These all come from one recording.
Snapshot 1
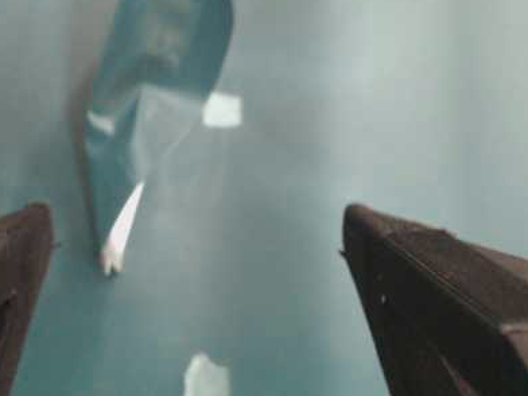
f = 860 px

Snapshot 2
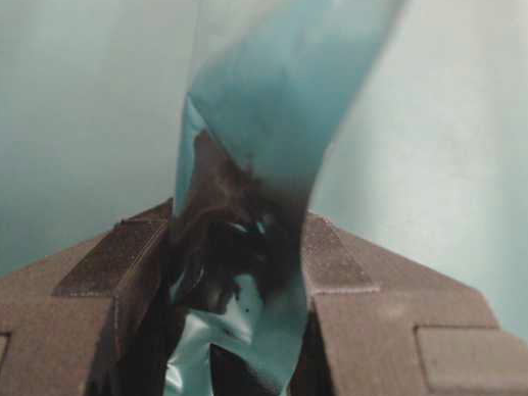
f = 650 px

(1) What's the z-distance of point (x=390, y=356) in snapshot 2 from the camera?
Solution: ~7.9 cm.
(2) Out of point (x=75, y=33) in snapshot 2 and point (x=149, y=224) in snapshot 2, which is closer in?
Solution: Point (x=149, y=224) in snapshot 2.
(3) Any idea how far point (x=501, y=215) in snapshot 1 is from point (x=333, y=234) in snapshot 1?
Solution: ~5.4 cm.
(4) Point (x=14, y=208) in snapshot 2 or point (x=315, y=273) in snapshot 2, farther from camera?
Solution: Point (x=14, y=208) in snapshot 2.
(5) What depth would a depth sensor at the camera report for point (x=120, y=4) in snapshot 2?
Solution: ~20.7 cm.
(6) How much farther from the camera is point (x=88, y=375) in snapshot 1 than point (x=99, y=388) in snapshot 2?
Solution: 14.4 cm.
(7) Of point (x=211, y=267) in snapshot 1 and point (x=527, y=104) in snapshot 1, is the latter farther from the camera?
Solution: Yes.
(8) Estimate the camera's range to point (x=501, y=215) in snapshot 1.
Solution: ~26.6 cm.
